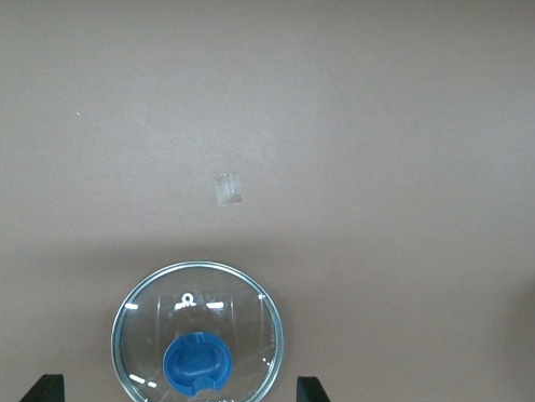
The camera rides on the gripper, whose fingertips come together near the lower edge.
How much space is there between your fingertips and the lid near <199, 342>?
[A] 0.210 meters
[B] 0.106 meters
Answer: A
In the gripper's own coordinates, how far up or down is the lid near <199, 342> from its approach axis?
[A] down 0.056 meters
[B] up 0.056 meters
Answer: A
